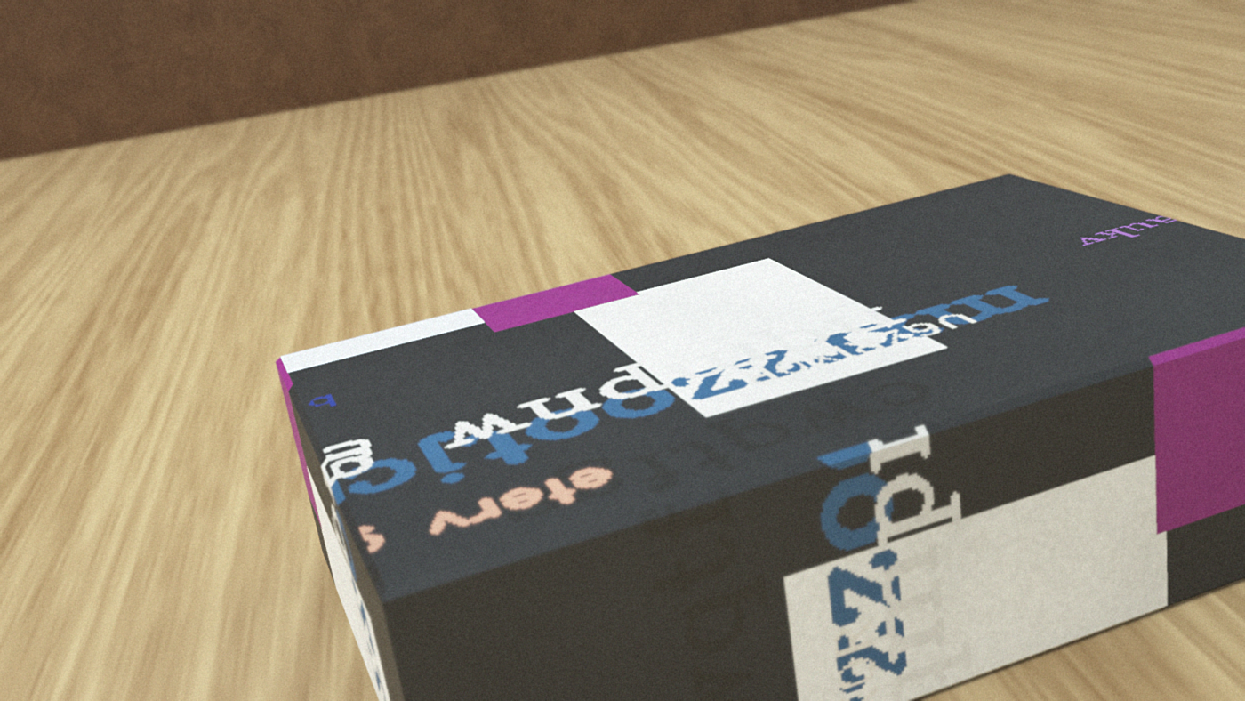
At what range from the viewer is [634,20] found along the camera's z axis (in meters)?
0.62

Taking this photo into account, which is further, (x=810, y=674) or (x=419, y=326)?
(x=419, y=326)

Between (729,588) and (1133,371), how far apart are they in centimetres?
4.9

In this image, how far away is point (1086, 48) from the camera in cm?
47.9

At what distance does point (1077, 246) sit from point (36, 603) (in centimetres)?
15.5

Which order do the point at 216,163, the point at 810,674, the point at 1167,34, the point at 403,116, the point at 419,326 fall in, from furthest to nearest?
the point at 403,116
the point at 216,163
the point at 1167,34
the point at 419,326
the point at 810,674

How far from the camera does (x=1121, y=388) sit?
14.9 cm

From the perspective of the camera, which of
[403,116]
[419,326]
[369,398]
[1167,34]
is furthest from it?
[403,116]

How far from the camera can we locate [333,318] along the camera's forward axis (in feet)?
1.03

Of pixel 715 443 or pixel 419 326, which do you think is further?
pixel 419 326

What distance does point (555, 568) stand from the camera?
0.429ft

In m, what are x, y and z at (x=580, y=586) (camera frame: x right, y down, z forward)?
(-0.004, 0.022, 0.132)

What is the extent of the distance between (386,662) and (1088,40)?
1.387 ft

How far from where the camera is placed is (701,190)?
1.224 ft

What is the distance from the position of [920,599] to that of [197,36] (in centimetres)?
51.7

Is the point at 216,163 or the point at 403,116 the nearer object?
the point at 216,163

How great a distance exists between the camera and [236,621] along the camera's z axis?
0.624 ft

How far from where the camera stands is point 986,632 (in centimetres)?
15.2

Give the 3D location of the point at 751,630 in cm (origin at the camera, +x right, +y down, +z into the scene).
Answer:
(1.3, 2.8, 14.1)

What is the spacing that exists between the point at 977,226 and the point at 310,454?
0.325 feet

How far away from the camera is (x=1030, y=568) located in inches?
5.96

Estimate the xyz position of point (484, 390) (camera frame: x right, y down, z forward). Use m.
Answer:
(-0.017, 0.005, 0.169)

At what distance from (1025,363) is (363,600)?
76 millimetres
